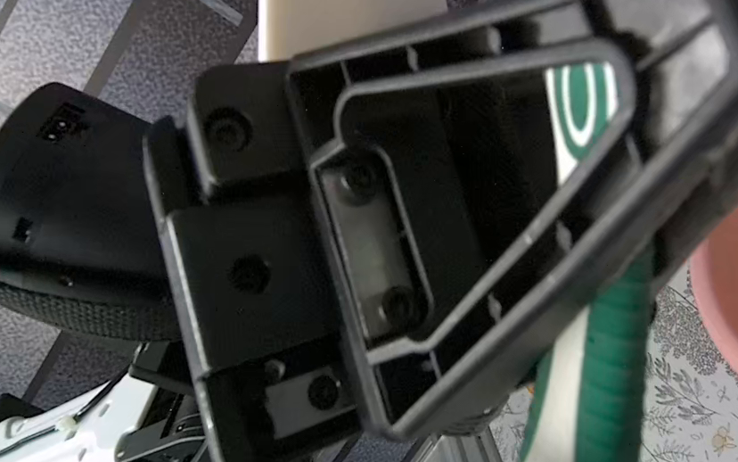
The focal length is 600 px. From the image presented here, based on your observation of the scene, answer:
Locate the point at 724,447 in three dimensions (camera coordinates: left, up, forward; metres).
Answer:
(-0.281, -0.159, 0.435)

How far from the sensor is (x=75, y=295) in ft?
0.68

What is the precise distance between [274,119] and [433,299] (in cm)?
4.1

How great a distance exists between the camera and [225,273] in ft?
0.35

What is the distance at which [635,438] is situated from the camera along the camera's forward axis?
76 millimetres

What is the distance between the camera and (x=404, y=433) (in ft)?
0.32

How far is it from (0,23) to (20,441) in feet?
1.29

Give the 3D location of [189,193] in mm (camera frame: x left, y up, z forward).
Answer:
(30, 6, 112)

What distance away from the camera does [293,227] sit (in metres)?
0.11

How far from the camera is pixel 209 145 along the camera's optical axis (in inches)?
4.23

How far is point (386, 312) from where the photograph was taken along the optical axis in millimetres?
100

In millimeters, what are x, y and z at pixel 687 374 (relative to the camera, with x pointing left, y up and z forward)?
(-284, -118, 493)

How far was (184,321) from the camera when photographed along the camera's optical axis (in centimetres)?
10.6

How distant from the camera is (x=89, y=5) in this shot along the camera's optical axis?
0.59 metres
